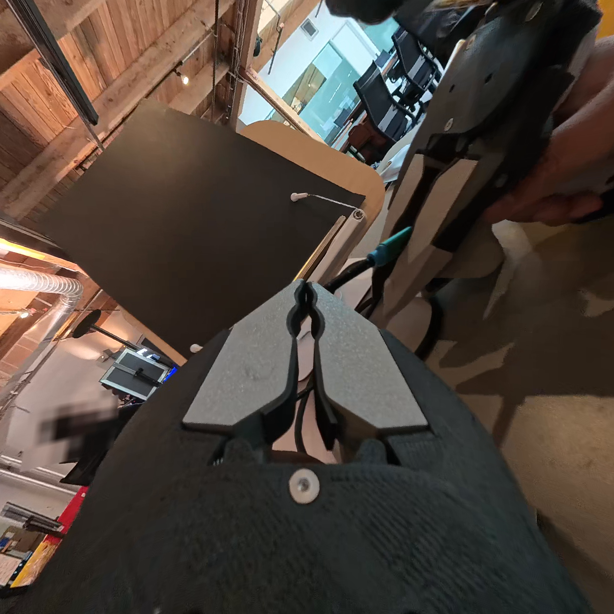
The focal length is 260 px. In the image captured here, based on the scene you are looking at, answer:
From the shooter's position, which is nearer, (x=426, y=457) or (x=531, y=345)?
(x=426, y=457)

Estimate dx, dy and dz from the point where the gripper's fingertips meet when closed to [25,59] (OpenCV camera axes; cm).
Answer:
(-230.4, -201.5, 195.8)

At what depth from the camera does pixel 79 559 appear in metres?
0.044

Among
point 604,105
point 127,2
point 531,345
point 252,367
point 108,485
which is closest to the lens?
point 108,485

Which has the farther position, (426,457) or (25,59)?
(25,59)

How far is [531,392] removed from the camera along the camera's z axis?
14.5cm

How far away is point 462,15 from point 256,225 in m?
2.117

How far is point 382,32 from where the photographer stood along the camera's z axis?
192.74 inches

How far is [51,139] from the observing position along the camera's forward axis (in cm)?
309.9

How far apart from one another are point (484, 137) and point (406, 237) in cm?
5.8

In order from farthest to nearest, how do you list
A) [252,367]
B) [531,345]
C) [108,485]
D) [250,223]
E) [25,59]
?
1. [25,59]
2. [250,223]
3. [531,345]
4. [252,367]
5. [108,485]

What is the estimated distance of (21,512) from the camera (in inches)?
57.54

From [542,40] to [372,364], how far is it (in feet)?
0.439

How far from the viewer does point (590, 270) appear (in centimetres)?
15.6

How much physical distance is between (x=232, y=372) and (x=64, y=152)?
15.352 ft

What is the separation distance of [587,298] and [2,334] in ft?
21.558

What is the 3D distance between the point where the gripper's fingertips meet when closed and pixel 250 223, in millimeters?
217

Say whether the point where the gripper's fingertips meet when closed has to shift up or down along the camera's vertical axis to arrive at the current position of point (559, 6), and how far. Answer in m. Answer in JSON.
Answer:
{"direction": "up", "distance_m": 0.092}

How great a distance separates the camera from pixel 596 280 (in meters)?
0.151

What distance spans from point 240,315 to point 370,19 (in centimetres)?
26.2

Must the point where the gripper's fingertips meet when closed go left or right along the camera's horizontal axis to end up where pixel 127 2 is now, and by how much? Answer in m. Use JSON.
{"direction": "left", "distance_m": 1.983}

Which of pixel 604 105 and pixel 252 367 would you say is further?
pixel 604 105

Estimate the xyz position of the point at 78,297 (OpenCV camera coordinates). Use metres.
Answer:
(-3.866, -0.159, 4.352)

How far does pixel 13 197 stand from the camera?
9.826 ft

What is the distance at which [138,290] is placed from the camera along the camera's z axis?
0.339 meters

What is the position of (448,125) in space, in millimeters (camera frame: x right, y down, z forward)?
(75, -96, 137)

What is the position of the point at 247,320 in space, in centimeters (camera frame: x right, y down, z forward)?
(-2.3, 0.5, 10.1)
